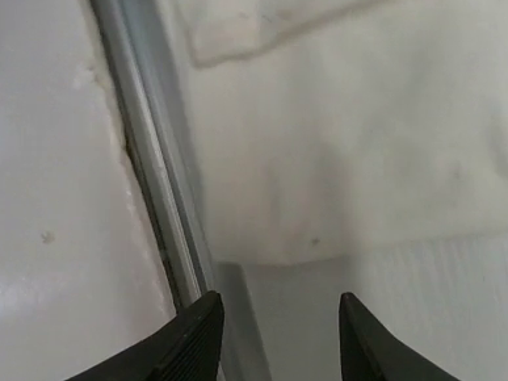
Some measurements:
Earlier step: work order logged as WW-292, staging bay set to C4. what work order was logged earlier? The work order logged was WW-292.
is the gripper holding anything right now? No, the fingers are apart with nothing between them that looks gripped.
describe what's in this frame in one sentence Two black gripper fingers point up from the bottom edge toward a pale, cloth-like sheet on a grey surface, with a silvery metal rail and a lighter panel on the left.
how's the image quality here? It's soft and somewhat blurry, with dull, low-contrast lighting.
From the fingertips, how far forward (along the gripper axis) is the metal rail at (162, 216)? 5.2 centimeters.
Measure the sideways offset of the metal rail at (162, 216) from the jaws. Left by 4.7 centimeters.
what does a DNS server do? It translates domain names into IP addresses so computers can find each other on a network.
